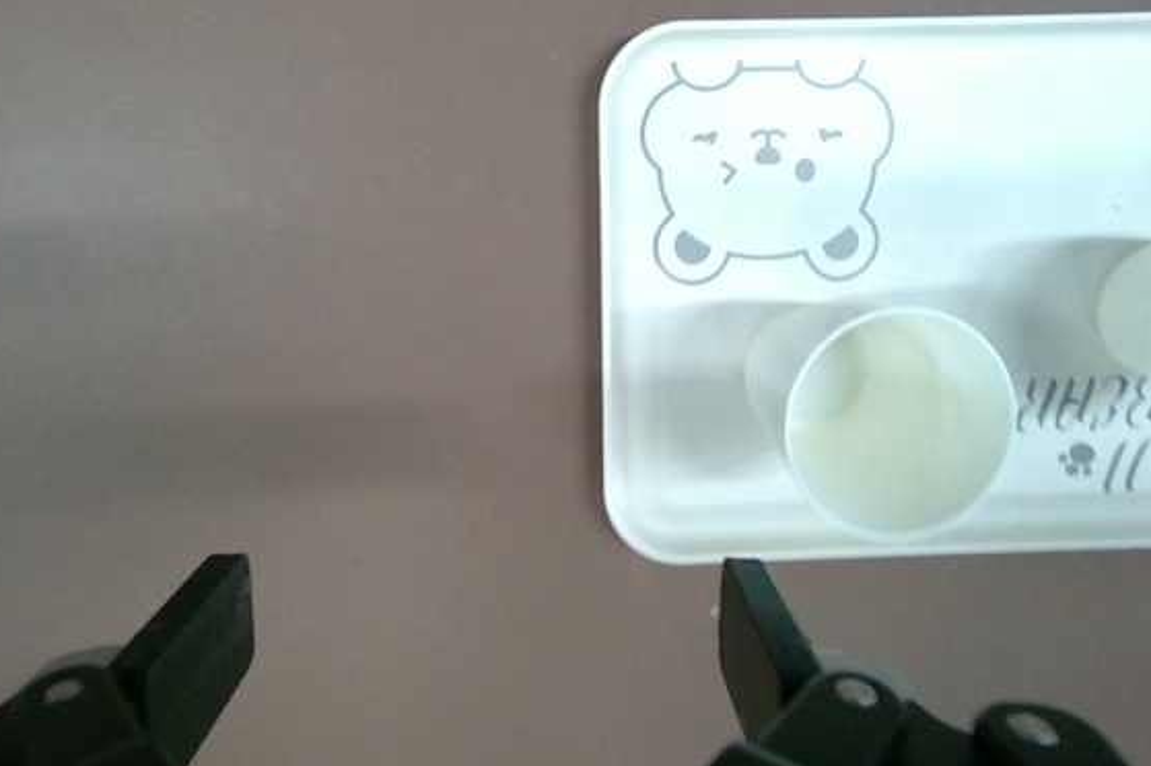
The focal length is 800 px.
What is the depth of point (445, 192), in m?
0.328
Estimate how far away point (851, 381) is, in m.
0.338
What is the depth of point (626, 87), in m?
0.320
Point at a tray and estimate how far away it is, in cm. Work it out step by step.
Position in the image: (970, 167)
Opposite edges: (602, 293), (1100, 285)
Size in pixels = √((1100 − 602)² + (293 − 285)²) = 498 px
Physical size ≈ 21.2 cm
Depth = focal length × physical size ÷ size in pixels = 800 × 21.2 ÷ 498 = 34.1 cm
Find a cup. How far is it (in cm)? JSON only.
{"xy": [884, 404], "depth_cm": 34.0}
